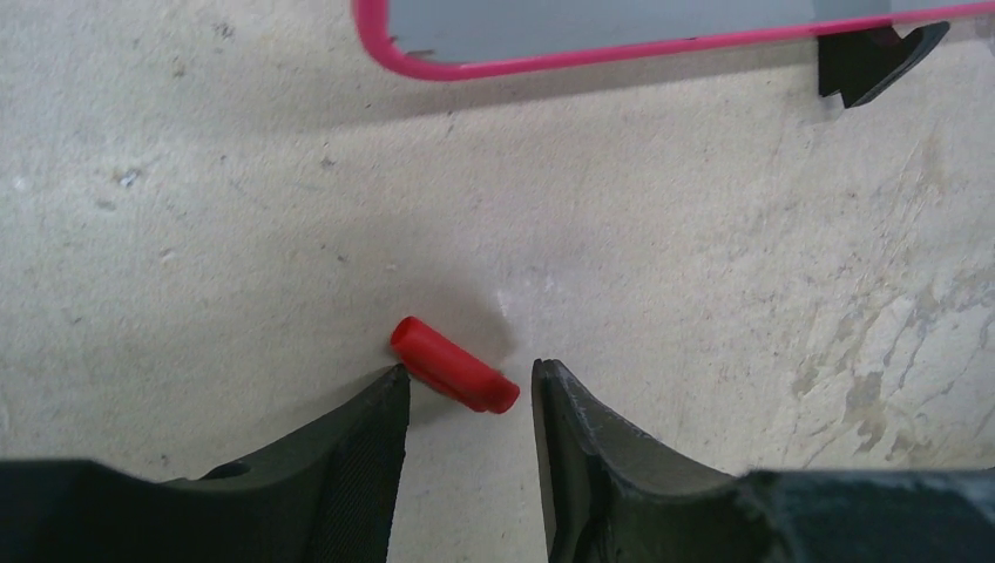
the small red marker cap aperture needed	0.015 m
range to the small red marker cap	0.147 m
